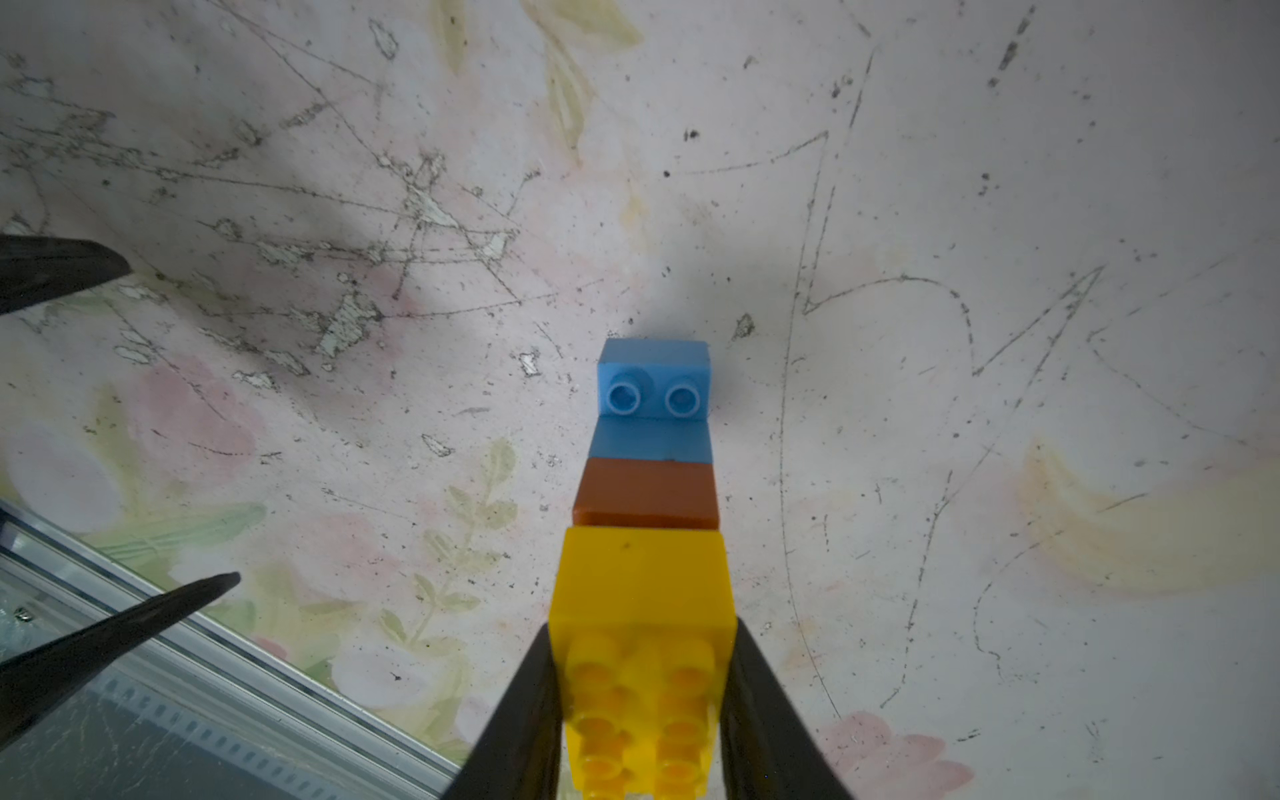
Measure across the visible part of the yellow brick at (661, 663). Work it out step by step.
True size: about 3.0 cm
Endpoints: (556, 663), (727, 663)
Size in pixels = 727 - 556 = 171 px
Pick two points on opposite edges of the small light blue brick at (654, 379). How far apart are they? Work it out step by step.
True size: about 3.1 cm
Endpoints: (598, 377), (710, 381)
Size in pixels = sqrt((710 - 598)^2 + (381 - 377)^2) = 112 px
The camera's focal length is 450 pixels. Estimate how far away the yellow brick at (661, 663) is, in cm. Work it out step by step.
Depth = focal length * true size / size in pixels = 450 * 3.0 / 171 = 7.9 cm
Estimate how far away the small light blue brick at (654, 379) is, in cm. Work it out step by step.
Depth = focal length * true size / size in pixels = 450 * 3.1 / 112 = 12.5 cm
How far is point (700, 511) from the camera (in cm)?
9.7
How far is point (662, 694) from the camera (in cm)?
8.0
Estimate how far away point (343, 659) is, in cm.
27.9
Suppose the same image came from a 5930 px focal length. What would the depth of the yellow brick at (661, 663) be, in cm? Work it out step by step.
Depth = focal length * true size / size in pixels = 5930 * 3.0 / 171 = 104.0 cm
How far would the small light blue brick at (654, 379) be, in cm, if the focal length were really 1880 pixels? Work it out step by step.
Depth = focal length * true size / size in pixels = 1880 * 3.1 / 112 = 52.0 cm
